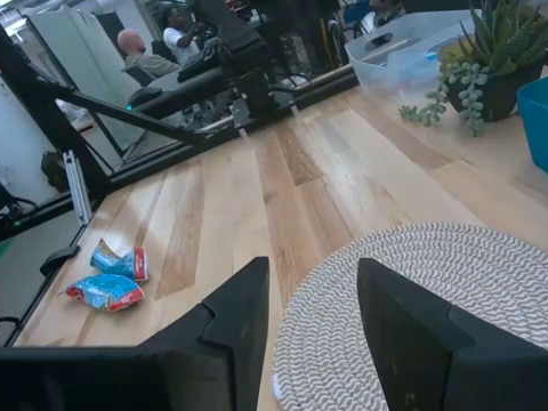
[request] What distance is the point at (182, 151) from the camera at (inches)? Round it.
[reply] 29
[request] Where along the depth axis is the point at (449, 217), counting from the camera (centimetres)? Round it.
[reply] 31
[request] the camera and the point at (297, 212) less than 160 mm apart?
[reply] no
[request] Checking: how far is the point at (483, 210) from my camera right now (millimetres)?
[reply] 300
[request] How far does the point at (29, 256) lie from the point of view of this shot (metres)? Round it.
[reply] 0.64
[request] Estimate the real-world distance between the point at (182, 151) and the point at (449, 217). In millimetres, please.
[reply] 548
